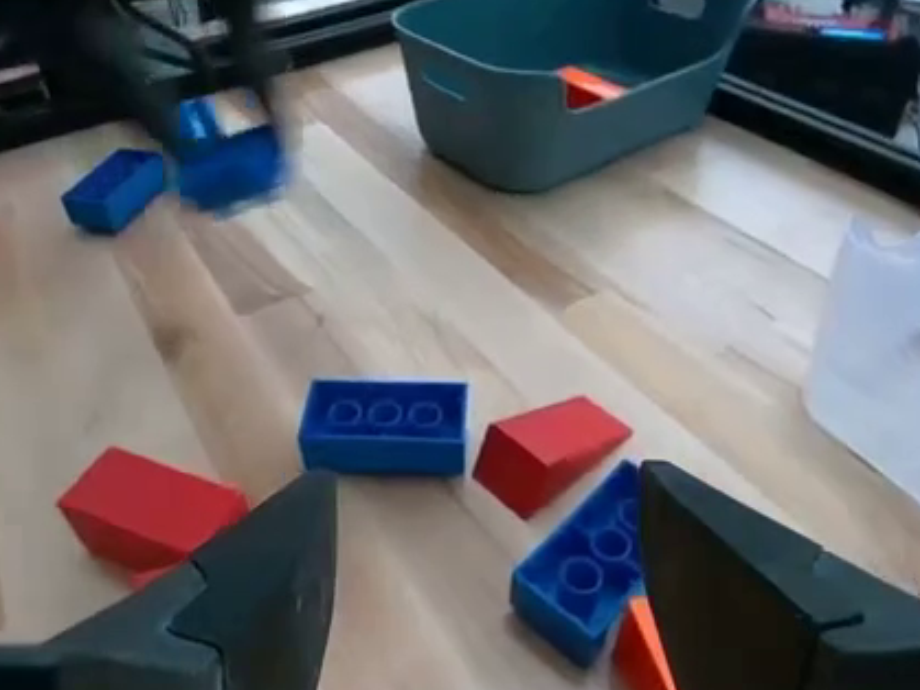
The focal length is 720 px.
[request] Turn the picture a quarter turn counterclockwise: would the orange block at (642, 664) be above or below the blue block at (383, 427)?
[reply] Above
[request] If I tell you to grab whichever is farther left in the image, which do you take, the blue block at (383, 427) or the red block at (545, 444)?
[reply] The blue block
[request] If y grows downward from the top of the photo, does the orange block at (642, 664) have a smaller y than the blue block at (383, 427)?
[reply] No
